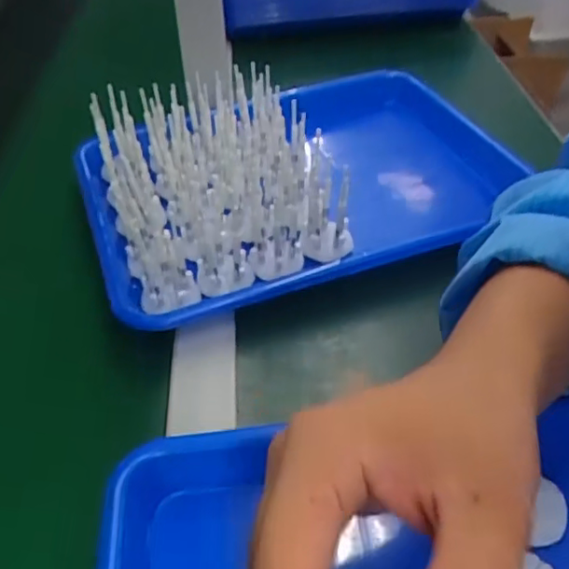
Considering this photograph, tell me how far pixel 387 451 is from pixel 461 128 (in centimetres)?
45.0

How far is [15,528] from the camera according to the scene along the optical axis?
78.8cm

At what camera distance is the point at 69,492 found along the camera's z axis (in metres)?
0.842

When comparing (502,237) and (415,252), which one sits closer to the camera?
(502,237)

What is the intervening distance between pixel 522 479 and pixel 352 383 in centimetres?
19.1

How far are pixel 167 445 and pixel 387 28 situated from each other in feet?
2.007

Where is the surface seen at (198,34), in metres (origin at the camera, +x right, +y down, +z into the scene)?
(-0.140, -0.407, 0.998)

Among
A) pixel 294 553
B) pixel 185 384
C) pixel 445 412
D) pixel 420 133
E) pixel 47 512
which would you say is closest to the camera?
pixel 294 553

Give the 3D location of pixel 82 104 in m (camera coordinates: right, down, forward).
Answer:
(-0.435, -0.387, 1.323)

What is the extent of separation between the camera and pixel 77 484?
0.847 metres

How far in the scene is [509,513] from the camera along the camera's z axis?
187 millimetres

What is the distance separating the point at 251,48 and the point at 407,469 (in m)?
0.680

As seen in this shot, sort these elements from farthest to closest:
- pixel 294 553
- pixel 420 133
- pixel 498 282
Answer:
pixel 420 133 → pixel 498 282 → pixel 294 553

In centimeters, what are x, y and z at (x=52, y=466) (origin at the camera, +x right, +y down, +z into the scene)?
(-31.5, 24.8, 85.1)

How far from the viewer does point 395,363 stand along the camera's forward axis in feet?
1.304

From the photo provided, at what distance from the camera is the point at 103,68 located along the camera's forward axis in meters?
1.262

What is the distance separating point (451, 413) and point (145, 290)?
0.251m

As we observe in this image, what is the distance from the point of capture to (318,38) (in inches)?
30.08

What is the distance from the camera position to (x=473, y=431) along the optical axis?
20.7cm

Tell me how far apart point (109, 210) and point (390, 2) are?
440mm

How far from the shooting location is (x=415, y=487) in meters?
0.195

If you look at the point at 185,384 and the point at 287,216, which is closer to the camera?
the point at 185,384

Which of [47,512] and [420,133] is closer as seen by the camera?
[420,133]
